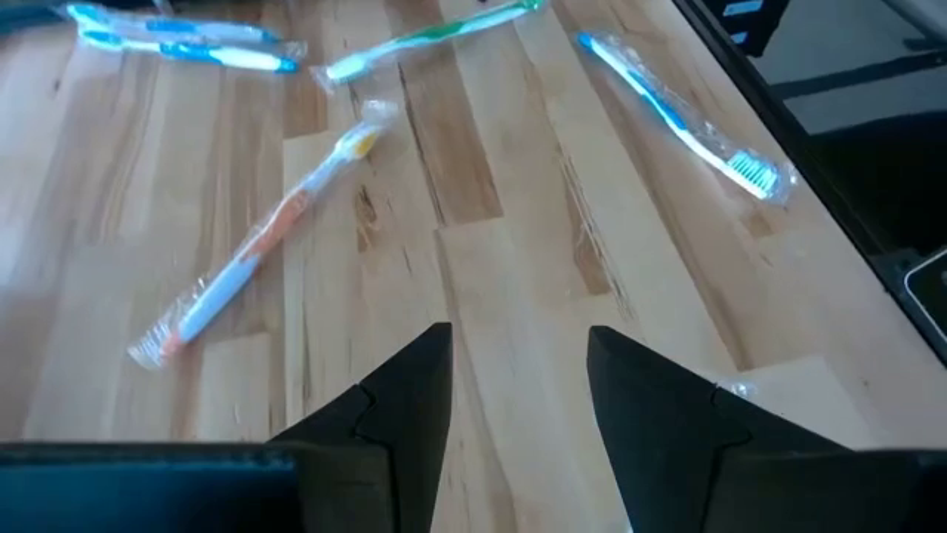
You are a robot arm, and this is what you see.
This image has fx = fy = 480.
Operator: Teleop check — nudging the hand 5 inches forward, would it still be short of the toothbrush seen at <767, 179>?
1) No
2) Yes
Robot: 2
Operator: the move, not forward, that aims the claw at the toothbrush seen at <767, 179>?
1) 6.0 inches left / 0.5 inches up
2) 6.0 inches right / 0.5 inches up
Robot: 2
